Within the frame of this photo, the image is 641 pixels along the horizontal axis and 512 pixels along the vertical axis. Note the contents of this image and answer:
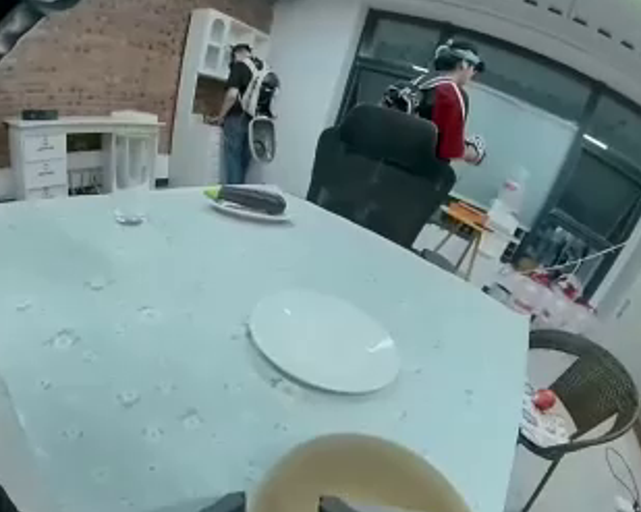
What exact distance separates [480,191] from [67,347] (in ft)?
12.77

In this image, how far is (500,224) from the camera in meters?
2.85

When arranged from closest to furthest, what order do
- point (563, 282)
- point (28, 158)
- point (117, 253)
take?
1. point (117, 253)
2. point (28, 158)
3. point (563, 282)

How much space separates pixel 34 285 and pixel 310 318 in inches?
11.29

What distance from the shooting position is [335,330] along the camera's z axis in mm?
311

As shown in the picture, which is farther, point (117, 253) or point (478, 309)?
point (478, 309)

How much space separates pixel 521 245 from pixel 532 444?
3.08 metres

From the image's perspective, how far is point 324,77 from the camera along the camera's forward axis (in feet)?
12.21

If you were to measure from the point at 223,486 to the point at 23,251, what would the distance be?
0.36 meters

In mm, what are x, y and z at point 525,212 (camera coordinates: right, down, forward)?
(2217, -562, 3263)

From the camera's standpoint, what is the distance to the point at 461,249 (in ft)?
9.31

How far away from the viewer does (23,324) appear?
19.3cm

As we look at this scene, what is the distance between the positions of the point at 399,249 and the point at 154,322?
54.7 cm

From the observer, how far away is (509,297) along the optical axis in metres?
2.89

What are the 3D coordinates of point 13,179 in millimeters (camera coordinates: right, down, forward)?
(-2365, -786, 1895)

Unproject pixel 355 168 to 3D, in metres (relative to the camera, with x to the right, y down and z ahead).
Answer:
(0.129, -0.318, 1.181)

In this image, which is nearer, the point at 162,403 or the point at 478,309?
the point at 162,403

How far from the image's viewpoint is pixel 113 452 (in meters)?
0.13

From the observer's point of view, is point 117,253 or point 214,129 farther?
point 214,129

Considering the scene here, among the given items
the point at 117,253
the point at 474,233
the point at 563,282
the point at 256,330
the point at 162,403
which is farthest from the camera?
the point at 563,282

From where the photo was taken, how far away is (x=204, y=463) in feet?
0.48

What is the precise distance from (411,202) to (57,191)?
2457 millimetres

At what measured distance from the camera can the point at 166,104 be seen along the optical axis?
3.13 m
